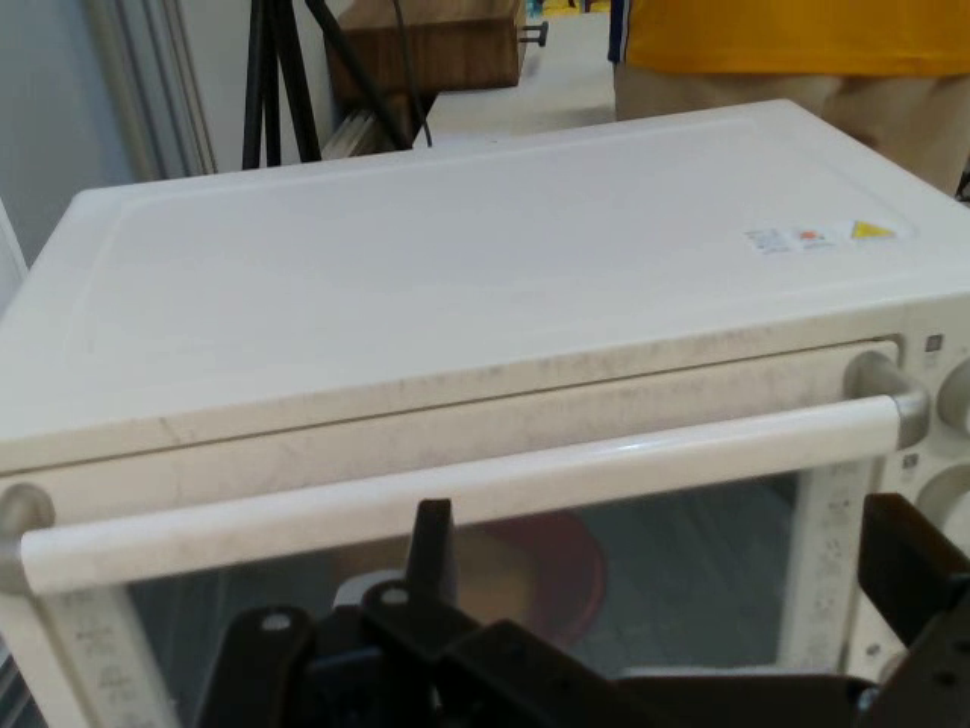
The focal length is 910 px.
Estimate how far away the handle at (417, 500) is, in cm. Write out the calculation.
True size ≈ 35.3 cm
Edge pixels: (27, 584), (925, 393)
Size in pixels = √((925 - 27)² + (584 - 393)²) = 918 px
Depth = focal length · true size / size in pixels = 910 · 35.3 / 918 = 35.0 cm
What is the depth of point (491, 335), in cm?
40.7
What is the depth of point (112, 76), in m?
1.097
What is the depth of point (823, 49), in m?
0.824
